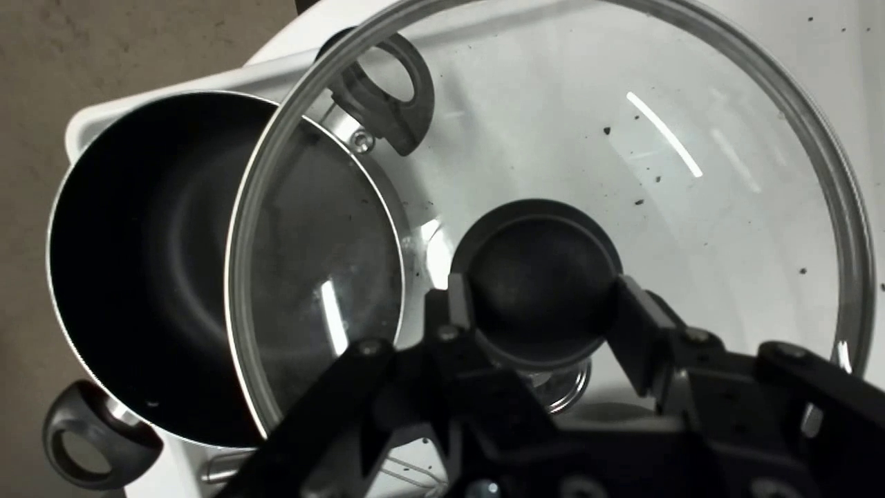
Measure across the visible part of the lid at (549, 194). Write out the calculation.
Physical size ≈ 23.8 cm
Edges: (231, 227), (848, 164)
Apparent size = √((848 - 231)² + (227 - 164)²) = 620 px
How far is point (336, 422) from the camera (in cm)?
9.4
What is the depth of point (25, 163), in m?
1.209
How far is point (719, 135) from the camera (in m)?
0.395
